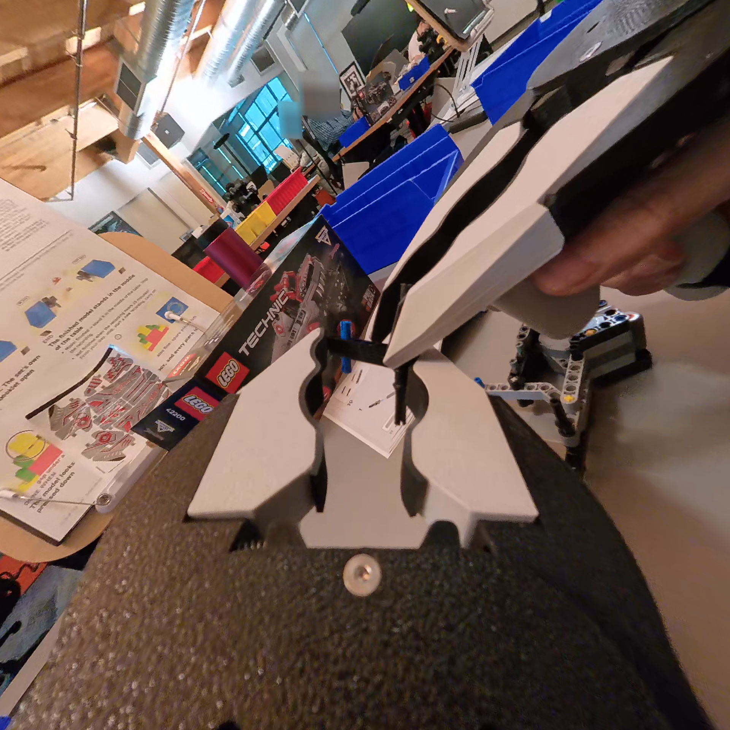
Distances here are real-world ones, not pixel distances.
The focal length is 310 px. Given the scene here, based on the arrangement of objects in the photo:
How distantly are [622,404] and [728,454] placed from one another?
0.152 ft

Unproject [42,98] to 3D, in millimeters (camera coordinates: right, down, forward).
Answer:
(-4061, -3357, 3860)

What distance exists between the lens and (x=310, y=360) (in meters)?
0.111

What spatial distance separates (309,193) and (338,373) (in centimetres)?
217.8

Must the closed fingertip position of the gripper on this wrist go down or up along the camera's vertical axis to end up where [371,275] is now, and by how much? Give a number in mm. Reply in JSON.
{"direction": "up", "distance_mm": 143}

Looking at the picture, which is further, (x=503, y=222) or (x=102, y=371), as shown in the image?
(x=102, y=371)

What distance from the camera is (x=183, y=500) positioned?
65 mm

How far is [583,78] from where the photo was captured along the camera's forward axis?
0.325 feet

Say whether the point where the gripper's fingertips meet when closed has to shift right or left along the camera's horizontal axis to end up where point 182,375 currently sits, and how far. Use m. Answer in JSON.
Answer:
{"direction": "left", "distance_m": 0.170}

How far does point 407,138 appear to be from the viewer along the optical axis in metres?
3.809

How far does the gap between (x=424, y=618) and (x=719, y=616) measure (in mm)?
158

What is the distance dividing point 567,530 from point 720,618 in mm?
130

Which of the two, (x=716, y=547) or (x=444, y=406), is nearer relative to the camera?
(x=444, y=406)

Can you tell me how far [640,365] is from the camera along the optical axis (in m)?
0.184

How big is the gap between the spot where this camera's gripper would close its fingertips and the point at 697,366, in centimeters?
18.9

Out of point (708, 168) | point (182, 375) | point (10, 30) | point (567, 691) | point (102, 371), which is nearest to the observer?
point (567, 691)

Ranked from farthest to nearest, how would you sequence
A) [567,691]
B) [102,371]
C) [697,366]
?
[102,371] > [697,366] > [567,691]

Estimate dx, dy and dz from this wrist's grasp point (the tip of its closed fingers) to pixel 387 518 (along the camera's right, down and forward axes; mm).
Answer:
(17, 129, 76)

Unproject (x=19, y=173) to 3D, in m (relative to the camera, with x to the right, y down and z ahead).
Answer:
(-5.213, -2.892, 4.627)

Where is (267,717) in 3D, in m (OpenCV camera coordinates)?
(-0.012, 0.043, 0.037)

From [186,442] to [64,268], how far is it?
446 mm

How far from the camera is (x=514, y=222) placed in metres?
0.082

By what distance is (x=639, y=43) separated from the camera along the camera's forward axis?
82 mm

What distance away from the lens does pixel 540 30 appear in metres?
0.614

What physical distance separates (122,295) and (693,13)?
486 millimetres

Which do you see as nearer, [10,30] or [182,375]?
[182,375]

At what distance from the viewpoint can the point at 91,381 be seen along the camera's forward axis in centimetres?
34.2
